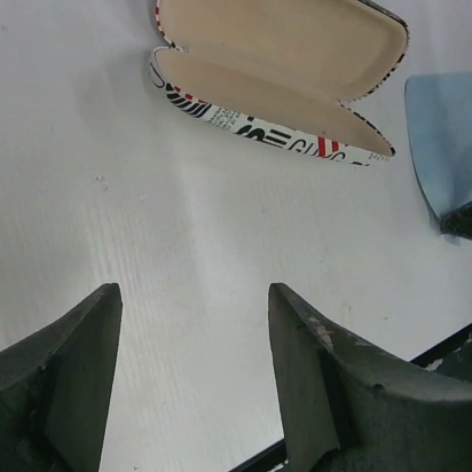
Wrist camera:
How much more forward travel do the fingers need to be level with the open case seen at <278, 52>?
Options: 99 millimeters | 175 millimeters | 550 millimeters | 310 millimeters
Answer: 175 millimeters
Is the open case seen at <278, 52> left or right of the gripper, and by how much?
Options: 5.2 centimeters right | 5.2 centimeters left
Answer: 5.2 centimeters right
